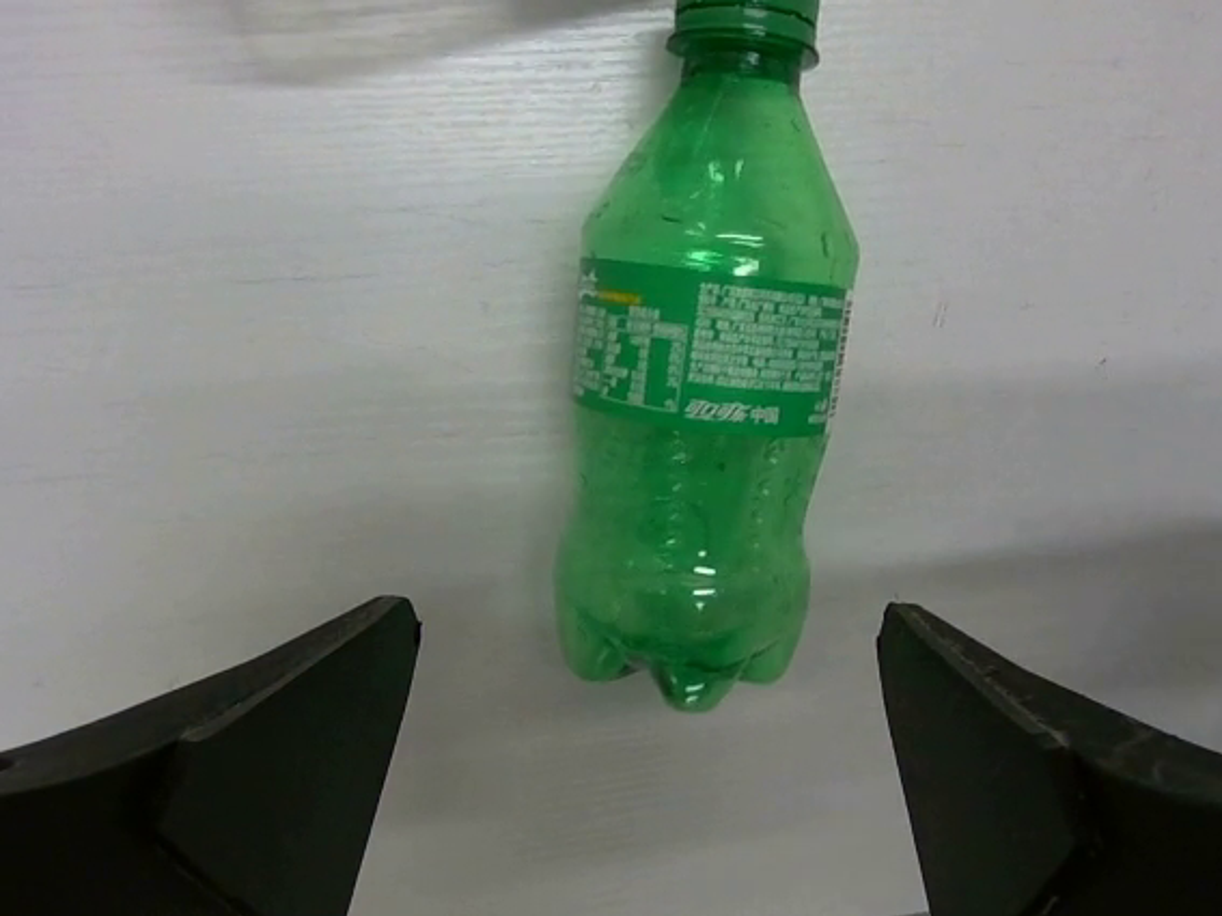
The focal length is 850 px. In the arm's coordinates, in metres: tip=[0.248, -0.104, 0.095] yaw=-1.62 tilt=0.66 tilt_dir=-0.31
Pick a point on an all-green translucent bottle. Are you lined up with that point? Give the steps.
All-green translucent bottle: pixel (701, 432)
Where the gripper would land, going straight down: (614, 552)
Gap right in the image ≈ 0.017 m
Gap up in the image ≈ 0.029 m
Image right, in the arm's axes = (cos(yaw), sin(yaw)) = (cos(-1.62), sin(-1.62)) = (-0.049, -0.999)
Image up, in the arm's axes = (-sin(yaw), cos(yaw)) = (0.999, -0.049)
Move = gap right * image right + gap up * image up = 0.017 * (-0.049, -0.999) + 0.029 * (0.999, -0.049) = (0.028, -0.018) m
Goal = tip + move = (0.248, -0.104) + (0.028, -0.018) = (0.276, -0.122) m
Length of the move = sqrt(0.028^2 + (-0.018)^2) = 0.033 m
Lined up (within 0.02 m)? 0.033 >= 0.02, so no
